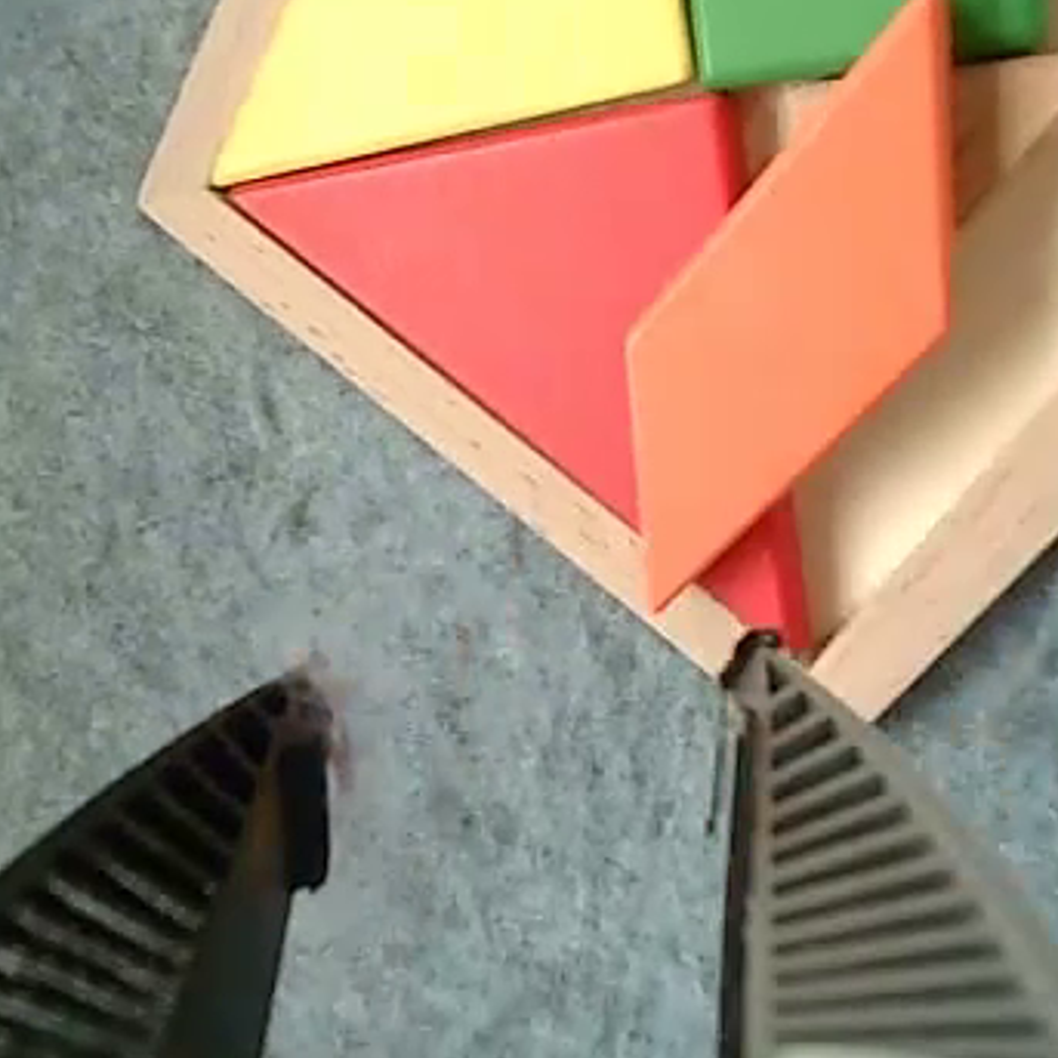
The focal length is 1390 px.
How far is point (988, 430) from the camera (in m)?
0.161
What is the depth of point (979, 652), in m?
0.172
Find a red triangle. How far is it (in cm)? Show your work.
Position in the image: (513, 251)
Edges: (430, 359), (636, 105)
Size in the image = √((636 − 430)² + (359 − 105)²) = 327 px
Physical size ≈ 4.2 cm
Depth = focal length × physical size / size in the image = 1390 × 4.2 / 327 = 17.9 cm
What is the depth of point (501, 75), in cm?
16.7
